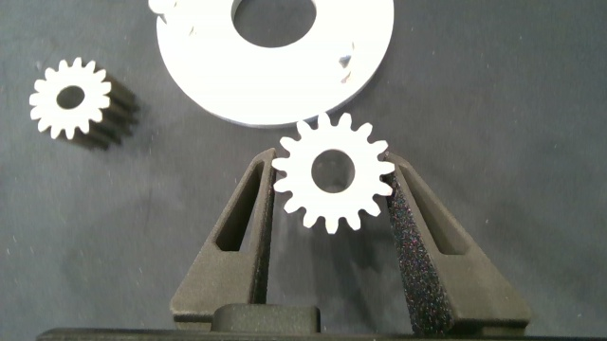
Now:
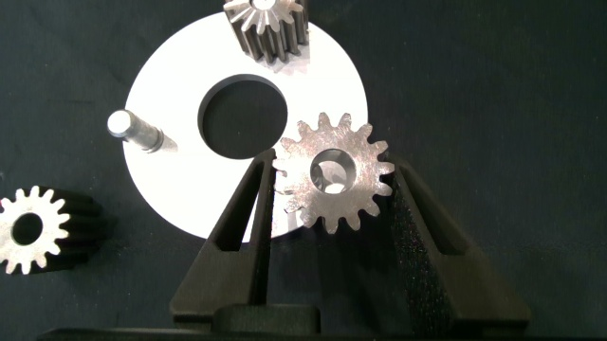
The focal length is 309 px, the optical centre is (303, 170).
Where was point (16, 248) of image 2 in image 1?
[60, 114]
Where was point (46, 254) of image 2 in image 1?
[89, 121]
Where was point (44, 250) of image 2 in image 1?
[87, 117]
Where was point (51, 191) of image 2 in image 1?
[93, 63]
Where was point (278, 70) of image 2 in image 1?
out of view
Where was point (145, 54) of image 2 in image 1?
out of view
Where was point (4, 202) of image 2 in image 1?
[48, 71]
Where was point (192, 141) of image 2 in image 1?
[225, 32]
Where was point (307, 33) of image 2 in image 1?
out of view
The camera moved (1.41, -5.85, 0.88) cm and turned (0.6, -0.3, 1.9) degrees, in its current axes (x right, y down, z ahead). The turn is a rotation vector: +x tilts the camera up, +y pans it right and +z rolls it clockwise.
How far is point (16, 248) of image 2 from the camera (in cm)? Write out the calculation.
In image 1: (60, 114)
Lens distortion: small
Without the rotation = (60, 114) rotated by (-0.6, 0.3, -1.9) degrees = (61, 126)
Parallax in y = 126 - 248 = -122 px
Pixels from centre = 126 - 170 = -44 px
Depth = (focal length * move down - pixels from centre * move ahead) / parallax = (309 * (-5.85) - (-44) * 0.88) / (-122) = (-1807.65 - (-38.72)) / (-122) = -1768.93 / (-122) = 14.5 cm
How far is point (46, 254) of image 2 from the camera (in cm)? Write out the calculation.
In image 1: (89, 121)
Lens distortion: small
Without the rotation = (89, 121) rotated by (-0.6, 0.3, -1.9) degrees = (90, 132)
Parallax in y = 132 - 254 = -122 px
Pixels from centre = 132 - 170 = -38 px
Depth = (focal length * move down - pixels from centre * move ahead) / parallax = (309 * (-5.85) - (-38) * 0.88) / (-122) = (-1807.65 - (-33.44)) / (-122) = -1774.21 / (-122) = 14.5 cm
